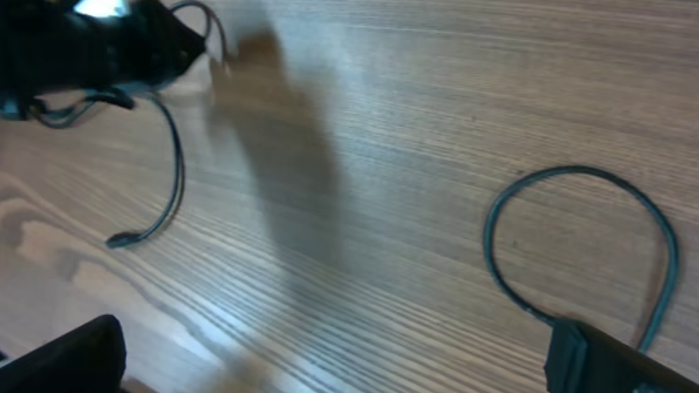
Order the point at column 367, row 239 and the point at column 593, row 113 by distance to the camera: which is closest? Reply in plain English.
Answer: Between the point at column 367, row 239 and the point at column 593, row 113, the one closer to the camera is the point at column 593, row 113.
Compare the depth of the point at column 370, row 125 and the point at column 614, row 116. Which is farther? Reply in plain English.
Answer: In terms of distance to the camera, between the point at column 370, row 125 and the point at column 614, row 116 the larger belongs to the point at column 370, row 125.
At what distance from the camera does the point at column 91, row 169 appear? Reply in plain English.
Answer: By my estimate, the point at column 91, row 169 is 555 mm from the camera.
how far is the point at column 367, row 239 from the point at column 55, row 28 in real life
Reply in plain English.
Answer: The point at column 55, row 28 and the point at column 367, row 239 are 288 mm apart.
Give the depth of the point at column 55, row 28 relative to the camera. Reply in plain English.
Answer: The distance between the lens and the point at column 55, row 28 is 292 mm.
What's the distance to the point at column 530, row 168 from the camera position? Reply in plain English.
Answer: By my estimate, the point at column 530, row 168 is 355 mm from the camera.
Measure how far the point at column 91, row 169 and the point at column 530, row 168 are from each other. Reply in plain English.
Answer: The distance separating the point at column 91, row 169 and the point at column 530, row 168 is roughly 511 mm.
